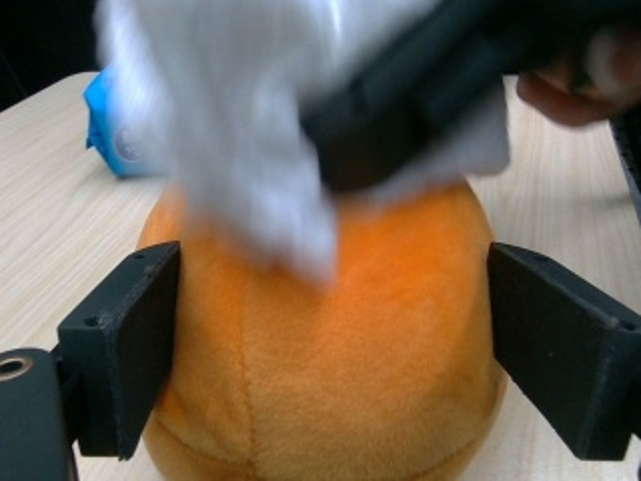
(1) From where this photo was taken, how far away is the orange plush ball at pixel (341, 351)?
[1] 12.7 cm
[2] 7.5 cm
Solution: 2
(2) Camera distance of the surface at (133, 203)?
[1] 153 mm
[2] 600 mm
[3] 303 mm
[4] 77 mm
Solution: 3
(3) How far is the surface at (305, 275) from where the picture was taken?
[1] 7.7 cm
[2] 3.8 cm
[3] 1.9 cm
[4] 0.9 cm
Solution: 1
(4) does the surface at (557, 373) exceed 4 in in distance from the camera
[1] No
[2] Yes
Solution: 1
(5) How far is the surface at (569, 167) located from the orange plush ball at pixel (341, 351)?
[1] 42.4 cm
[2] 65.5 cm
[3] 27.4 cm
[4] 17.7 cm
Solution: 3
